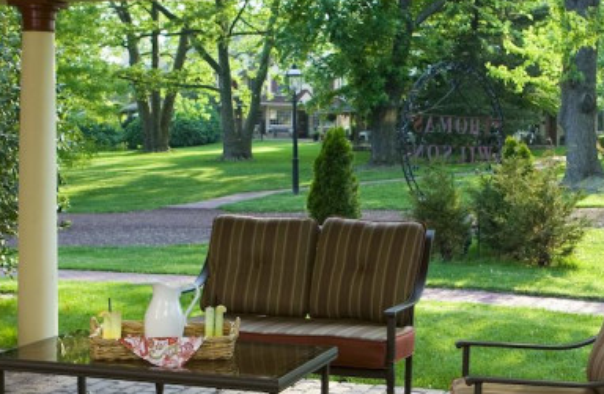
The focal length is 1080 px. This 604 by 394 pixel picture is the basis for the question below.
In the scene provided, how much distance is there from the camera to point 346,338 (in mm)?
5694

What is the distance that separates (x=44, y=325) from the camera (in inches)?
283

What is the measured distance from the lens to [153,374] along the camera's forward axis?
4.55 meters

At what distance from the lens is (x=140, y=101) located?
2677cm

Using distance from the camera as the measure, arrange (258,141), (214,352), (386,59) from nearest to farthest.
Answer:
(214,352) < (386,59) < (258,141)

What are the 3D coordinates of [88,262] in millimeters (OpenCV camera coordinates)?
(-2673, 821, 13626)

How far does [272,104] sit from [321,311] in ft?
116

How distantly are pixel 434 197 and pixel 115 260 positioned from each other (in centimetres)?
440

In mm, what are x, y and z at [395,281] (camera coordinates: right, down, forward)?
(541, 486, 6196)

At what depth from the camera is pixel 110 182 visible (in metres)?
23.2

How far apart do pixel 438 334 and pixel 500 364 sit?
38.7 inches

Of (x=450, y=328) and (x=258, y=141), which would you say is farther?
(x=258, y=141)

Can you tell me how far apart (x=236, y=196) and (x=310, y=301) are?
13945mm

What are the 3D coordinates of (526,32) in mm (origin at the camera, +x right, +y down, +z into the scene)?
(3286, -2409, 15686)

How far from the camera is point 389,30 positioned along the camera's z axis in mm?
16290

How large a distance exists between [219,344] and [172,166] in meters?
20.1

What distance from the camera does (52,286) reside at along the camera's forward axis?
724 centimetres

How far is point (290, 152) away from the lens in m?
26.1

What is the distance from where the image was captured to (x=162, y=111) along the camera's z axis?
27.2 metres

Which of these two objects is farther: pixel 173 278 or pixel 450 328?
pixel 173 278

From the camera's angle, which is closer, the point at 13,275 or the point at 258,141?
the point at 13,275

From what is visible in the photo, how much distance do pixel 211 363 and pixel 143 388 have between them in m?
2.10

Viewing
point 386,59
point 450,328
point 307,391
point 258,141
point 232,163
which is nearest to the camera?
point 307,391
